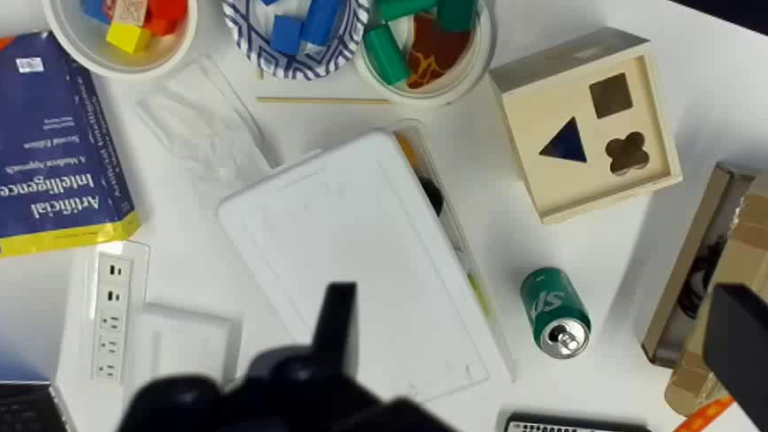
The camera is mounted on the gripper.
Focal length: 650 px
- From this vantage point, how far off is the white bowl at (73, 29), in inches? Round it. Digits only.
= 27
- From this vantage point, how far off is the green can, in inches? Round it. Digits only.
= 30
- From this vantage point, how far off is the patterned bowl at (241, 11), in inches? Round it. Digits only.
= 27
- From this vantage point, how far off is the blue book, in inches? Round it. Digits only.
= 28
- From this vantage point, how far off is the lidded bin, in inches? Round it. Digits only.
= 27
